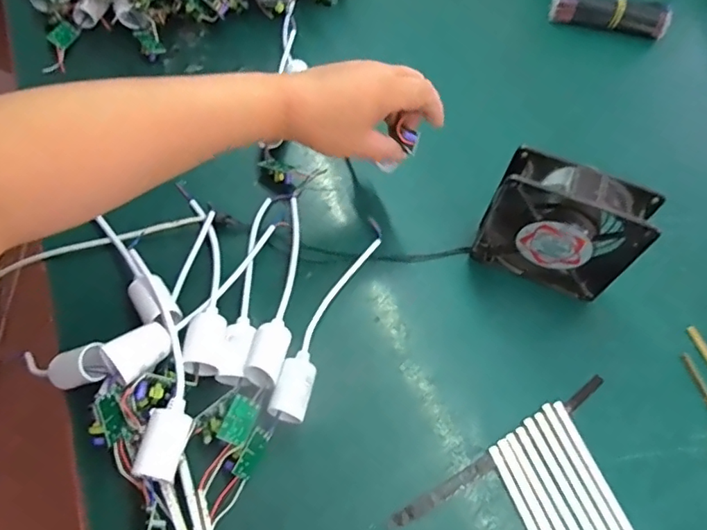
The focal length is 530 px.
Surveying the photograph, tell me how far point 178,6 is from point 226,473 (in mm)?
547

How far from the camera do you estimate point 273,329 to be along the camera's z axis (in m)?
0.43

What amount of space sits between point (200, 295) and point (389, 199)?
40.6 cm

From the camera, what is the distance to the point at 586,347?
18.41 inches

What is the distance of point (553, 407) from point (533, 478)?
2.36 inches

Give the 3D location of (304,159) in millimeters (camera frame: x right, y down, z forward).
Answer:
(-51, -110, 552)

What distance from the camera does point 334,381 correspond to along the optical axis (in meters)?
0.43

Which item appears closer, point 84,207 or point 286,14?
point 84,207

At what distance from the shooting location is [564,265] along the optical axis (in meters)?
0.46

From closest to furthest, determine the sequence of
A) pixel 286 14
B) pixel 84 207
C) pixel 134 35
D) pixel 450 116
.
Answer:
pixel 84 207 < pixel 134 35 < pixel 286 14 < pixel 450 116

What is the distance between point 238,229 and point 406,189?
357 mm

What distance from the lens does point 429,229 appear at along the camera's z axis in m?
0.78

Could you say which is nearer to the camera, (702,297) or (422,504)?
(422,504)

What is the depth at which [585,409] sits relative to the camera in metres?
0.44

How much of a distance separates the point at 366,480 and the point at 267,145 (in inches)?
13.10

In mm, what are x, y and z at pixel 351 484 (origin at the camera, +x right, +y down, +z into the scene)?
(-2, 163, 392)

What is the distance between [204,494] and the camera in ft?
1.21

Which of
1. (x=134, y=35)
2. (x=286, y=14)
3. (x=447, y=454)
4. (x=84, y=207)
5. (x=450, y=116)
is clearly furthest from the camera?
(x=450, y=116)

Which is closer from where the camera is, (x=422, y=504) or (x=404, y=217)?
(x=422, y=504)

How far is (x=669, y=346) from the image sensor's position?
47.2cm

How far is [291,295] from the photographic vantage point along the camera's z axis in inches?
17.87

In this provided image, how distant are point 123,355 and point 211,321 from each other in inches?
2.79

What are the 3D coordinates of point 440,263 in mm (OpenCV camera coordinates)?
(83, -1, 505)
